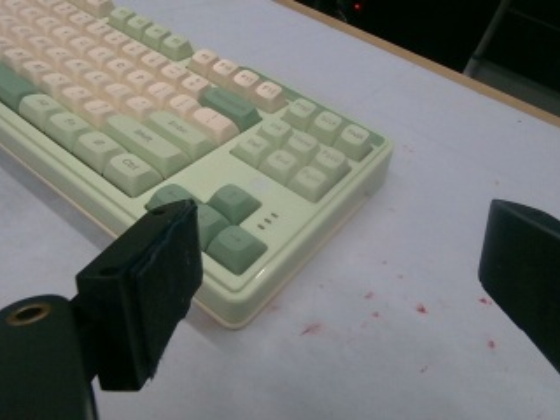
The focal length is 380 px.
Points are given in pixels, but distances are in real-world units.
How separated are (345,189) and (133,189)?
0.10 meters

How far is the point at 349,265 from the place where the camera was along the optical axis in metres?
0.20

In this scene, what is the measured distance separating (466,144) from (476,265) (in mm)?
145

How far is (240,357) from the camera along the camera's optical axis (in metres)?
0.16

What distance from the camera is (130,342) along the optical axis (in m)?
0.07

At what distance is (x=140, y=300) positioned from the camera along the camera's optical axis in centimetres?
6.9

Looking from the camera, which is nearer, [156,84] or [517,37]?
[156,84]

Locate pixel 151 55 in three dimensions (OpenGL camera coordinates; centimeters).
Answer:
(-8.4, 10.3, -25.9)

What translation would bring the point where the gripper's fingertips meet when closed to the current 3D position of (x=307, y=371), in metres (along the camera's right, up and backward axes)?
(-0.007, -0.060, -0.045)

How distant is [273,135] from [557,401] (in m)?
0.19

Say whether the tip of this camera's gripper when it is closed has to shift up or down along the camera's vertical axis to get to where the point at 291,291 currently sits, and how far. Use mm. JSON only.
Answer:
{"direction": "down", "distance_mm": 33}

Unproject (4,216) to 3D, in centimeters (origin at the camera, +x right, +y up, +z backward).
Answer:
(-13.0, -0.3, -19.1)

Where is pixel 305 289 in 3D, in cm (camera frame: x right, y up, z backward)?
(1.3, -3.9, -18.6)

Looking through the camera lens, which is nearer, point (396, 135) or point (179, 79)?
point (179, 79)

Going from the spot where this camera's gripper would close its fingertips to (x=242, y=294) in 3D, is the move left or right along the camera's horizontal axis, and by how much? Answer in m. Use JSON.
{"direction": "left", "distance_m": 0.033}

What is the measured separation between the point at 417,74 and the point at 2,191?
1.282 ft

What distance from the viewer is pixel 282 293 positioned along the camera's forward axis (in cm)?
18.2

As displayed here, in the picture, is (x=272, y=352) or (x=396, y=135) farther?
(x=396, y=135)

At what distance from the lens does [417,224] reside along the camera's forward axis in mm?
233

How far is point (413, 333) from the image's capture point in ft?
0.58

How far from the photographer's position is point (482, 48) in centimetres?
142.7

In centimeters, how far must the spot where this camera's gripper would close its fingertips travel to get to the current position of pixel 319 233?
8.0

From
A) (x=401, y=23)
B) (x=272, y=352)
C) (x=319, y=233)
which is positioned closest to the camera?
(x=272, y=352)

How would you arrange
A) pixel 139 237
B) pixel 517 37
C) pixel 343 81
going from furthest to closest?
pixel 517 37 → pixel 343 81 → pixel 139 237

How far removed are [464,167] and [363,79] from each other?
14.3cm

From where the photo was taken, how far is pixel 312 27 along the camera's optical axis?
1.521ft
